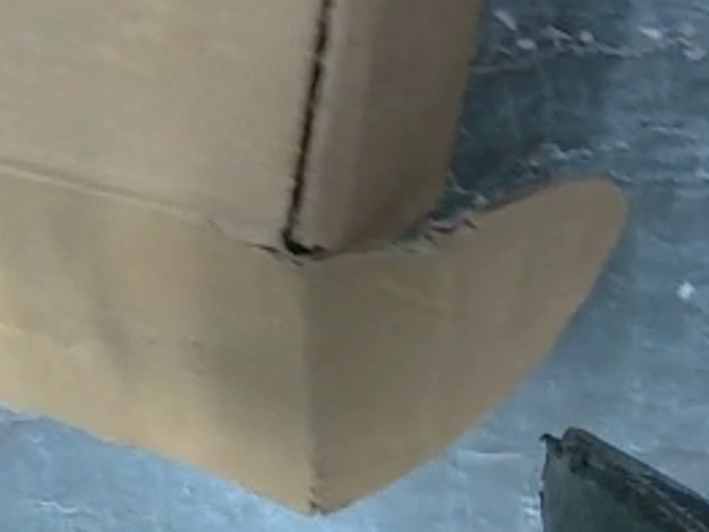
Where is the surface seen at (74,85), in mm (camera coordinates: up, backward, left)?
(25, -145, 39)

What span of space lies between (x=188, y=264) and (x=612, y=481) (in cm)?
6.4

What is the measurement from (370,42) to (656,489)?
0.063 m

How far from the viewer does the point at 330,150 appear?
0.135 meters

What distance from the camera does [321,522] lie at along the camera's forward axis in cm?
21.9

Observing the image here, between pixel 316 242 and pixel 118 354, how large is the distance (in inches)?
1.80

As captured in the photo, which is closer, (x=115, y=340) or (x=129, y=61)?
(x=129, y=61)

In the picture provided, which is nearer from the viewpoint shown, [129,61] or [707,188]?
[129,61]

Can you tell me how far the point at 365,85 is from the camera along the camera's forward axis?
0.135 metres

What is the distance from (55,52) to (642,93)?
0.096m

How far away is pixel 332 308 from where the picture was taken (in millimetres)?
145

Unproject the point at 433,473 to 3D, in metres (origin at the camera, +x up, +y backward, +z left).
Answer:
(-0.041, -0.209, -0.015)

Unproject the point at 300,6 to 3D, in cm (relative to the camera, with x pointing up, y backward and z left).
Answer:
(3.1, -13.1, 0.7)

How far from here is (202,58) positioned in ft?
0.451

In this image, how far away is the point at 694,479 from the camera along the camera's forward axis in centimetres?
19.3

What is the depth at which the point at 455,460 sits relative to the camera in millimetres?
207

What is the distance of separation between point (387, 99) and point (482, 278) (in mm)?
31

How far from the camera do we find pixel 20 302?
0.168 metres

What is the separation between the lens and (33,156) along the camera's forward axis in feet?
0.491

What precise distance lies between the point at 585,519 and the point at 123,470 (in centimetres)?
12.9
